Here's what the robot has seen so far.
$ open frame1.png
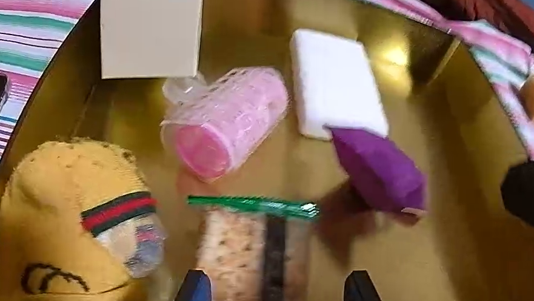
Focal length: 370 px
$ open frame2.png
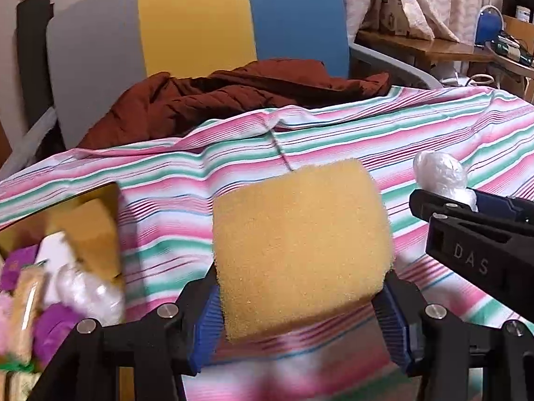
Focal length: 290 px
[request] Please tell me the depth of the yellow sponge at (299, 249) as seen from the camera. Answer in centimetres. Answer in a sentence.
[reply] It's about 9.5 centimeters away.
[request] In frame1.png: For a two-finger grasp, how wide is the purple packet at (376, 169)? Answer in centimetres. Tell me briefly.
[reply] roughly 3.2 centimeters
